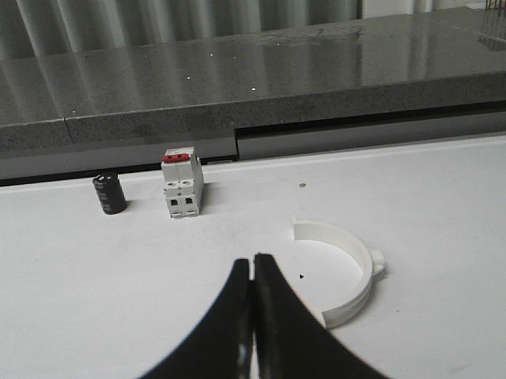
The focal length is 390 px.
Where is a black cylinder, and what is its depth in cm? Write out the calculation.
Location: (106, 183)
Edge pixels: (103, 174), (116, 212)
Apparent size = sqrt((116 - 103)^2 + (212 - 174)^2) = 40 px
Real size ≈ 5.1 cm
Distance = focal length * real size / apparent size = 390 * 5.1 / 40 = 49.7 cm
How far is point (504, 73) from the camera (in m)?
0.509
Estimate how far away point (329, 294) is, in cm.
34.0
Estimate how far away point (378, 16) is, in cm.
101.6
